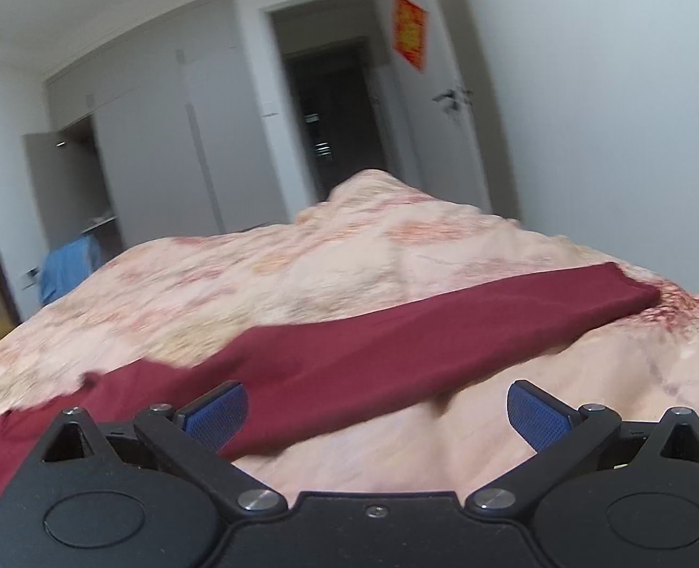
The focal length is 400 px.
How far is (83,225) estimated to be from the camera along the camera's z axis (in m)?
2.709

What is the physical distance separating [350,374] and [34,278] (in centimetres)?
282.5

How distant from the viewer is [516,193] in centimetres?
219.3

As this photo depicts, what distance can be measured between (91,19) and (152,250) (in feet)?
8.031

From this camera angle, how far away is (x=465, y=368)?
0.747 feet

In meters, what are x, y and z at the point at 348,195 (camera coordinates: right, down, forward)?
(-0.005, -0.244, 1.097)

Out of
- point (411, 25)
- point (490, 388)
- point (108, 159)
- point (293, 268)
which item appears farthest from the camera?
point (108, 159)

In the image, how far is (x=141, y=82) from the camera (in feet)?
7.838

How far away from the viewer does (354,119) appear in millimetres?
3996

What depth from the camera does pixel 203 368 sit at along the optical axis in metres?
0.297

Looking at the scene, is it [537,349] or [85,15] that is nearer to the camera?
[537,349]

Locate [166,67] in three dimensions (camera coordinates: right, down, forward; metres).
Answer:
(-1.338, -1.545, 2.377)

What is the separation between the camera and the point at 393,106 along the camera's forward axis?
3.699 metres

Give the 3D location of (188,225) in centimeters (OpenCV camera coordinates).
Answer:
(-113.4, -40.8, 266.0)

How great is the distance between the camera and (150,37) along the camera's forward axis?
2306 millimetres

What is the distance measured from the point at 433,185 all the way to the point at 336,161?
170.9 centimetres

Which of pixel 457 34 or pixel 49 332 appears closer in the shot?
pixel 49 332

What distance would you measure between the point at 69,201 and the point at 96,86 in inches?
35.92

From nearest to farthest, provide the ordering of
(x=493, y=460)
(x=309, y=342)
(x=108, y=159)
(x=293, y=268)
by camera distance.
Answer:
(x=493, y=460), (x=309, y=342), (x=293, y=268), (x=108, y=159)

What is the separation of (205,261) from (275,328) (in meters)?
0.868

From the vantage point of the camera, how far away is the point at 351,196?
3.452 feet

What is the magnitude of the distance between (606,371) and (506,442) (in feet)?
0.216

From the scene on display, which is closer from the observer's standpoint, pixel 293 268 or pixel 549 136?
pixel 293 268
